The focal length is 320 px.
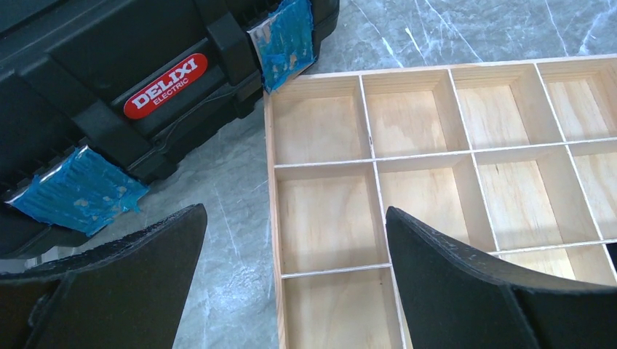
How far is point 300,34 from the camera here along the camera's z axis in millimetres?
306

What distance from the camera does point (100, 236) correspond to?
0.356m

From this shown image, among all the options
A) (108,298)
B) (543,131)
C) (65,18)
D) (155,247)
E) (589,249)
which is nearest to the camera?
(108,298)

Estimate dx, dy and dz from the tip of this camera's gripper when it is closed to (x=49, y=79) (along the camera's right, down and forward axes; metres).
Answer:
(-0.151, -0.076, 0.040)

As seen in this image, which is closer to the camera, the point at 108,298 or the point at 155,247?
the point at 108,298

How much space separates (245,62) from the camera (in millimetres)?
281

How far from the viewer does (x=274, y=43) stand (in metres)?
0.290

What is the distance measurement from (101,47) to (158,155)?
0.100m

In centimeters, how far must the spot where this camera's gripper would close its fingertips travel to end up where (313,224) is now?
21.9

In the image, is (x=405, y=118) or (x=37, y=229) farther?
(x=405, y=118)

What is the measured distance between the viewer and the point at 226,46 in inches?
10.04

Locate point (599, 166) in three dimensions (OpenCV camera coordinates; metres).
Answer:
(0.365, -0.013, 0.389)

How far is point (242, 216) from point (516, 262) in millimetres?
319

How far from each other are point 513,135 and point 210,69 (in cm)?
37.5

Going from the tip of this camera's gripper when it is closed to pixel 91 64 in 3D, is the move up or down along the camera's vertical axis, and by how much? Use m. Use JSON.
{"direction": "up", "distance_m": 0.091}

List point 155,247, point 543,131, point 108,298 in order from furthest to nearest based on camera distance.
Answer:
point 543,131, point 155,247, point 108,298

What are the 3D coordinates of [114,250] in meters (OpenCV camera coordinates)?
(-0.056, 0.021, 0.090)

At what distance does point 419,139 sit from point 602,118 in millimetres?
248

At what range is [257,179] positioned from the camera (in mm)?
380

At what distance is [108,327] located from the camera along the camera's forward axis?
0.078m

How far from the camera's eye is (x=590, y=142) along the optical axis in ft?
1.165

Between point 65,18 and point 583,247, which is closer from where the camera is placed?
point 65,18

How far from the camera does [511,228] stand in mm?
366

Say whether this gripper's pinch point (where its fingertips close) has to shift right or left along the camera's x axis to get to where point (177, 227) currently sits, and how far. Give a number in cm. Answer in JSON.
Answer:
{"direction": "left", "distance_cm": 4.3}

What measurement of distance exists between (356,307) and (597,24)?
1.768 feet

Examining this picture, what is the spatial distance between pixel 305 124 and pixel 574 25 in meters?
0.430

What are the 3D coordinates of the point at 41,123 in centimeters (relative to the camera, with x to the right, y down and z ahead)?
(-17.6, -3.5, 20.5)
